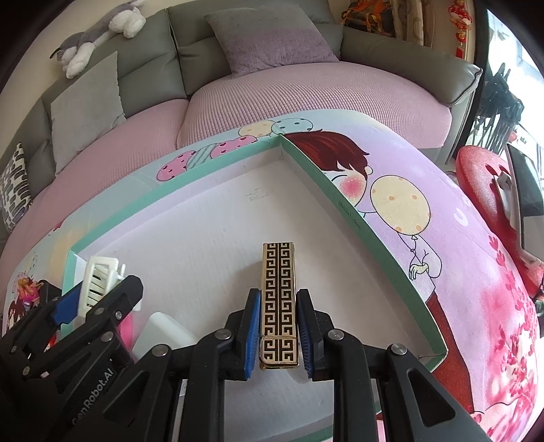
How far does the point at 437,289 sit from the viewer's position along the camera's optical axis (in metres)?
0.117

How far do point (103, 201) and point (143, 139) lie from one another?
21.3 centimetres

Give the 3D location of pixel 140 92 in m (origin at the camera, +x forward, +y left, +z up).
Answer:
(0.534, 0.530, 0.579)

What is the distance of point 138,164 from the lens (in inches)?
12.89

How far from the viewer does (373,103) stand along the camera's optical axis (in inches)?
13.94

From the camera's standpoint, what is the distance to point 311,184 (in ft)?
0.584

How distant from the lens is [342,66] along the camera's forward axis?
1.611ft

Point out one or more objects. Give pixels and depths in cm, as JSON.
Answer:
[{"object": "long narrow case", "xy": [278, 295], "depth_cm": 11.0}, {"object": "white block", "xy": [163, 334], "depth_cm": 10.7}]

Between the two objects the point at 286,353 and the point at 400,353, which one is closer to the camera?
the point at 400,353

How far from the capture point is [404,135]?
41.1cm

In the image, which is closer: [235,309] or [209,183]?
[235,309]

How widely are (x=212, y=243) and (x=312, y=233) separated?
83 mm

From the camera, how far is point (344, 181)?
183 millimetres

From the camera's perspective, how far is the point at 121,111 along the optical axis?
1.636ft

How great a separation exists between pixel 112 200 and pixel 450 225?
1.391 feet

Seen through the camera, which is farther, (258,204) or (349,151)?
(349,151)

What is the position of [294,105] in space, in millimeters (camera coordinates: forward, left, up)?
(338, -35, 255)

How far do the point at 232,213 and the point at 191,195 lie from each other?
57mm
